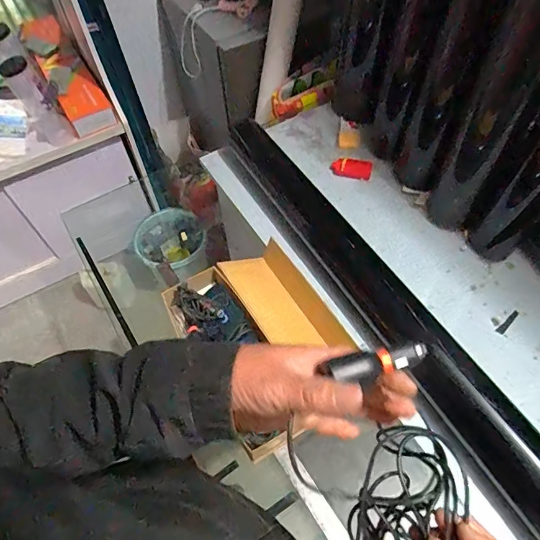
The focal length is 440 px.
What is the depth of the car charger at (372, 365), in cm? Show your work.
Endpoints: (321, 375), (425, 344)
True span ≈ 8.4 cm
Span in the image = √((425 − 321)² + (375 − 344)²) = 109 px
Depth = focal length × true span ÷ span in the image = 440 × 8.4 ÷ 109 = 33.9 cm
